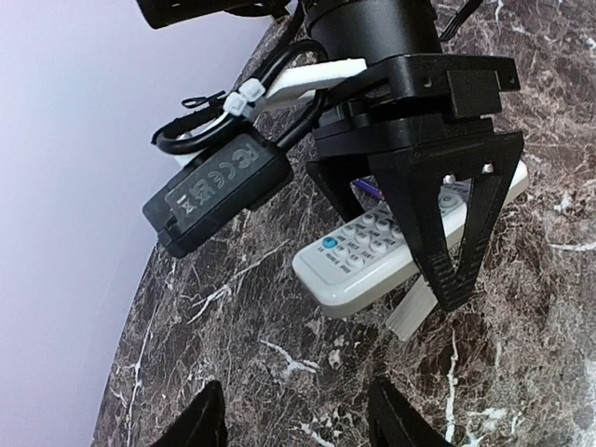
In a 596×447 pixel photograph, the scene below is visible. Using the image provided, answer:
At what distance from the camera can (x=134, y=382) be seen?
392mm

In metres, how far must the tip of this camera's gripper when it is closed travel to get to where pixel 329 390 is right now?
0.168

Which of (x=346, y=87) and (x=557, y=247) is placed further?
(x=557, y=247)

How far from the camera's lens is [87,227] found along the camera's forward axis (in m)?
0.442

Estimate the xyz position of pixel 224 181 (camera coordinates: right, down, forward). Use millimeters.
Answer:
(-21, -14, 101)

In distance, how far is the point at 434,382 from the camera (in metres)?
0.192

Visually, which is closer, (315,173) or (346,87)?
(346,87)

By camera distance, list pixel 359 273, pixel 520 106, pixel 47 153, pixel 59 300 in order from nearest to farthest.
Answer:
pixel 359 273, pixel 520 106, pixel 47 153, pixel 59 300

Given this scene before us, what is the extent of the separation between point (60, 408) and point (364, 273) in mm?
598

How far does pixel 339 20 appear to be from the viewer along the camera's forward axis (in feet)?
0.350

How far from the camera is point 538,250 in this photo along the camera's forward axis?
18.3 centimetres

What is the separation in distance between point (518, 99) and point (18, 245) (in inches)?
25.75

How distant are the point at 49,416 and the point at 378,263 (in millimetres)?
618

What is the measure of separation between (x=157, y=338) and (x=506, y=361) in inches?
15.99

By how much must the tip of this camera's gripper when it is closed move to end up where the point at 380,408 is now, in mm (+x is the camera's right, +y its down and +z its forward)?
(23, -1, -13)

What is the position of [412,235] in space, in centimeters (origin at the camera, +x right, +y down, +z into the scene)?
(4.3, 0.4, 10.7)

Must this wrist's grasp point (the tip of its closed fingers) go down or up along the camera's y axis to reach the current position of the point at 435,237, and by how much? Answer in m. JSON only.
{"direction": "up", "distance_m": 0.050}

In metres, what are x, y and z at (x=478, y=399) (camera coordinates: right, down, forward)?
(0.128, 0.119, 0.168)

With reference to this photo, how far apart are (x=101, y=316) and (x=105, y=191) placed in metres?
0.211

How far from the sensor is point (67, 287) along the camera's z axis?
421 mm

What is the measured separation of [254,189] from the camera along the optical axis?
104 millimetres

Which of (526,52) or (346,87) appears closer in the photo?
(346,87)

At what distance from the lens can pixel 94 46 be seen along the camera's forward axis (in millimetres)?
406

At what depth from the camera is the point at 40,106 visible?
36.1 cm

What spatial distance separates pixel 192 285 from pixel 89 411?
356mm

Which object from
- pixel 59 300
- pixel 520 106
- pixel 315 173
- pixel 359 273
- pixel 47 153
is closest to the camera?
pixel 359 273

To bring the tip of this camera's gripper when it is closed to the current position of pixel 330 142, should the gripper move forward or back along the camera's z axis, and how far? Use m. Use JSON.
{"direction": "forward", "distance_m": 0.036}
